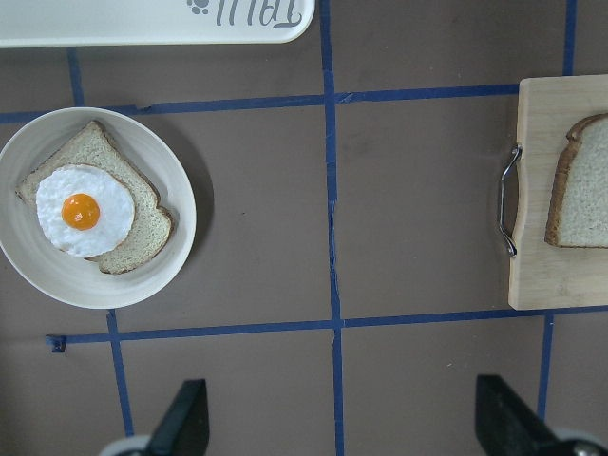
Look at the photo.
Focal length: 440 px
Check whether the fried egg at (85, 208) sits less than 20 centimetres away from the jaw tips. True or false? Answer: False.
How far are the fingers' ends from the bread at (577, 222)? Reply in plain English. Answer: 38.8 centimetres, roughly.
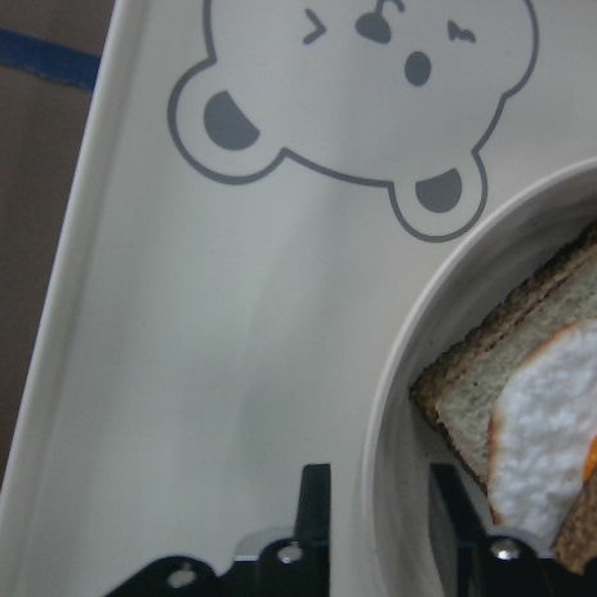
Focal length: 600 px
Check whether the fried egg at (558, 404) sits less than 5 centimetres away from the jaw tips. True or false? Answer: False.
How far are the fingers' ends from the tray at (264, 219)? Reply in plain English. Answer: 8.7 centimetres, roughly.
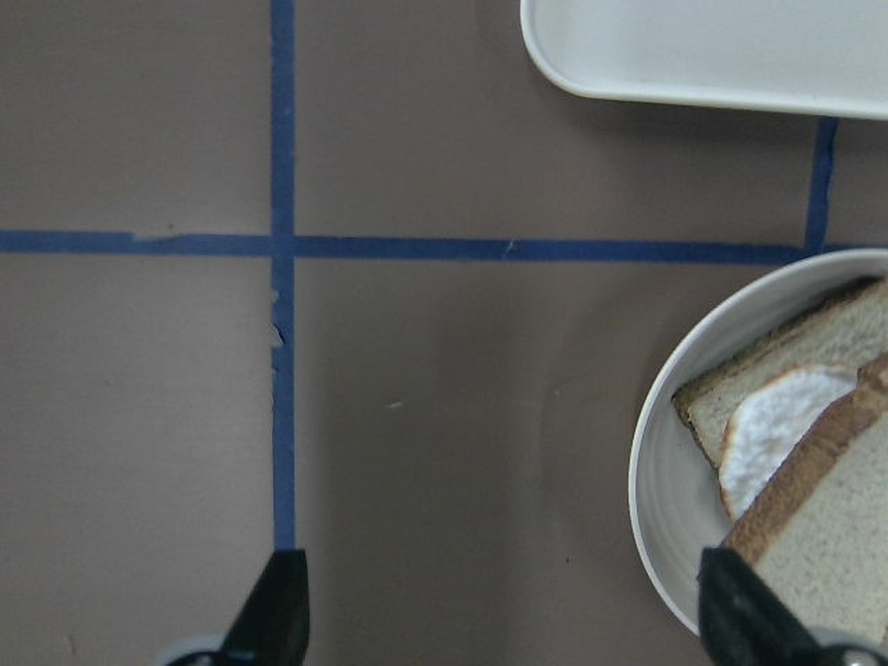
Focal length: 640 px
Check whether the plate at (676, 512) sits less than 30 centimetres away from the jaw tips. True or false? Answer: True.
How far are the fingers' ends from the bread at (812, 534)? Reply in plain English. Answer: 16.9 centimetres, roughly.
